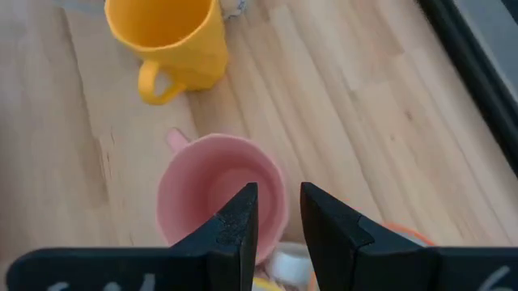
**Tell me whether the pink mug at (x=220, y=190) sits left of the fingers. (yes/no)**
Yes

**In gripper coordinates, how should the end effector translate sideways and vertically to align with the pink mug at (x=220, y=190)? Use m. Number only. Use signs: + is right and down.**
(-0.050, 0.076)

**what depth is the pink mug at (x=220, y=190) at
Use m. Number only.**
0.260

